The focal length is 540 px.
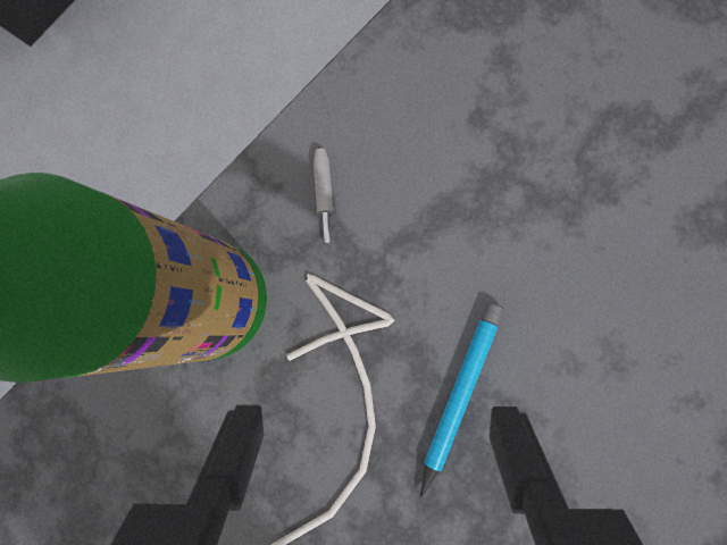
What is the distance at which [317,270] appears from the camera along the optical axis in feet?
1.005

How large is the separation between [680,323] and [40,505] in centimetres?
37.2

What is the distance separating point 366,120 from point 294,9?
3.656 ft

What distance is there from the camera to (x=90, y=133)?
4.335ft

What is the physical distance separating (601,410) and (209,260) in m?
0.209

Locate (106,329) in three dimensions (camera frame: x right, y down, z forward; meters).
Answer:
(-0.081, 0.018, 0.170)

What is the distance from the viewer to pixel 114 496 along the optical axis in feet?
1.017

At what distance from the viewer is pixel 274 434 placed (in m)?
0.300

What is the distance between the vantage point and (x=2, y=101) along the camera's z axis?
4.493ft

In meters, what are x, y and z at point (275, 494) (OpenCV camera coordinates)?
(-0.049, 0.123, 0.296)

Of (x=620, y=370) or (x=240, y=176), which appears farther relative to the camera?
(x=240, y=176)

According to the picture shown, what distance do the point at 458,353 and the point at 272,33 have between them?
119.2 cm

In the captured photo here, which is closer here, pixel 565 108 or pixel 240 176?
pixel 565 108

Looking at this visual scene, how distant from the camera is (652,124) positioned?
287 mm

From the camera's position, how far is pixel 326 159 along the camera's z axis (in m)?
0.305

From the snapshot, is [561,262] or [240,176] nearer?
[561,262]

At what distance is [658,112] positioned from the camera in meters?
0.287
